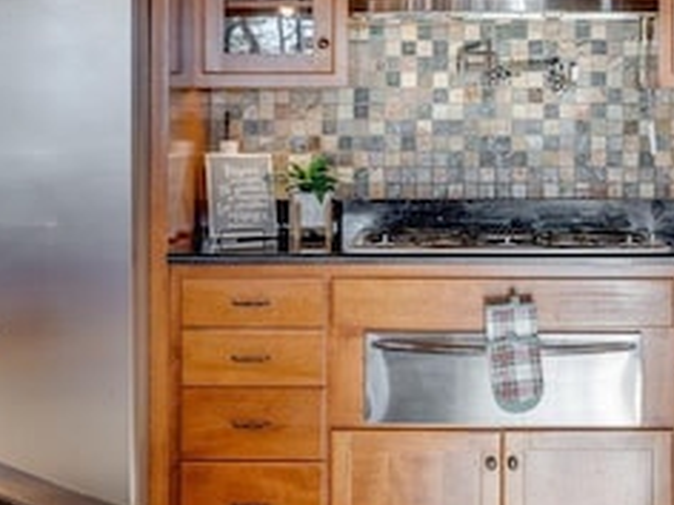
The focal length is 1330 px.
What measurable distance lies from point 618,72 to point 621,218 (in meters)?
0.48

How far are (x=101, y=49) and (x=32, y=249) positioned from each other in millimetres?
595

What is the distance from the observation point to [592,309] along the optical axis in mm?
3814

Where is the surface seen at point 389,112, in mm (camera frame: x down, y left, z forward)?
(-468, -178, 4446)

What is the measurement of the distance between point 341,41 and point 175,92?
523 millimetres

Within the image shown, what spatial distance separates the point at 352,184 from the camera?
449cm

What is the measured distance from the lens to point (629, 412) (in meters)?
3.82

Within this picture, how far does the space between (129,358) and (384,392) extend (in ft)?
2.37

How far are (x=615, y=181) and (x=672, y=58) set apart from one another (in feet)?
1.76

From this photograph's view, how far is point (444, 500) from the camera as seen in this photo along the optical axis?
3.92 metres

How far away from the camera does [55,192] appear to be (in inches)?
153

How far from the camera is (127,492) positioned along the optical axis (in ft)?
13.0

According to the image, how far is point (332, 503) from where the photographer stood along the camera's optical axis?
3.95 meters

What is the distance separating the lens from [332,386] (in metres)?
3.93

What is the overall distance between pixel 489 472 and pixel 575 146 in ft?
3.75

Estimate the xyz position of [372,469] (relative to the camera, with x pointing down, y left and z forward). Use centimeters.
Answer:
(63, -11, 394)

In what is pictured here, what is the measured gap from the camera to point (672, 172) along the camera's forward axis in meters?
4.33

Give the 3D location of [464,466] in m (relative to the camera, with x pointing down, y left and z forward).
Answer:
(0.62, -0.37, 3.91)
